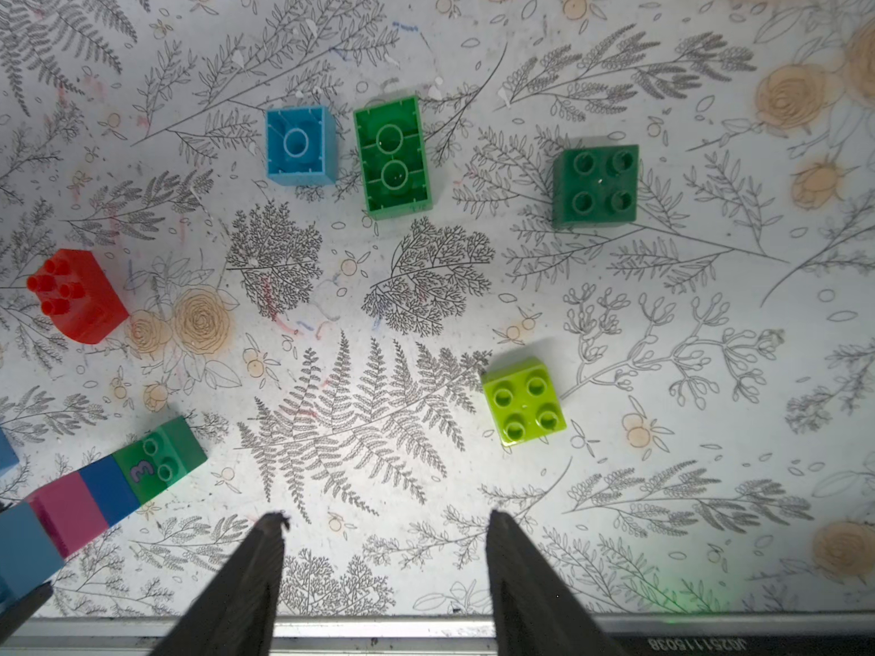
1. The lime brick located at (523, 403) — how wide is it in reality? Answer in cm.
3.1 centimetres
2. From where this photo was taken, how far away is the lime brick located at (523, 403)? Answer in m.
0.186 metres
